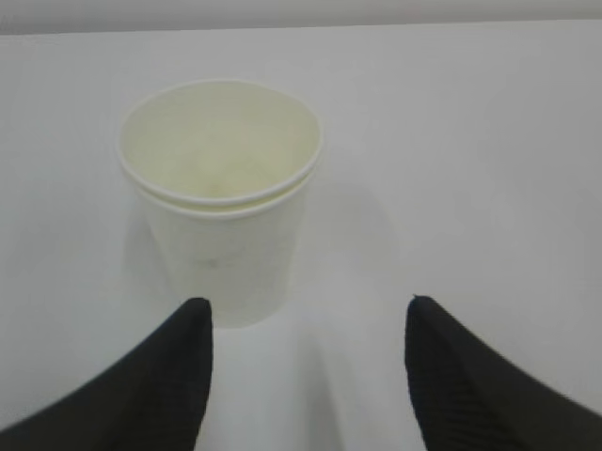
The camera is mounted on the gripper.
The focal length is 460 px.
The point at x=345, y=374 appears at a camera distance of 18.8 cm.
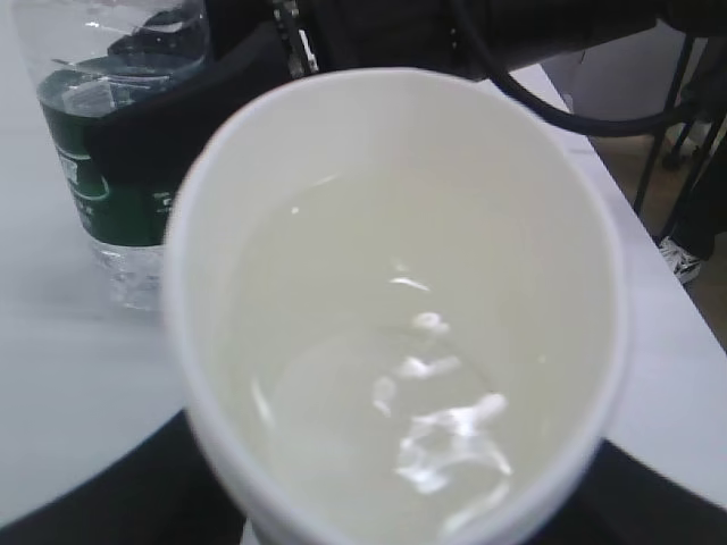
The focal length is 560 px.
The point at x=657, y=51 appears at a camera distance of 142.6 cm.
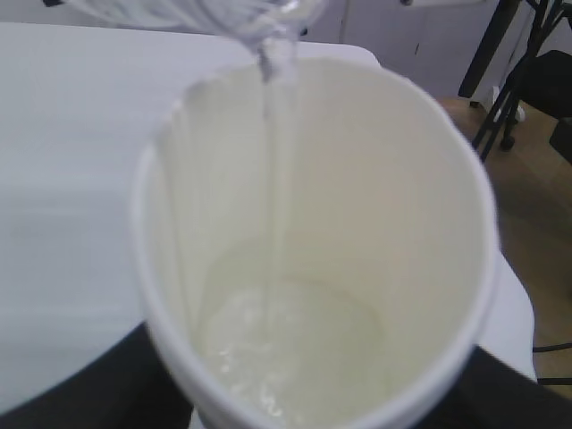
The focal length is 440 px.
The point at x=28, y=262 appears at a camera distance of 21.9 cm.
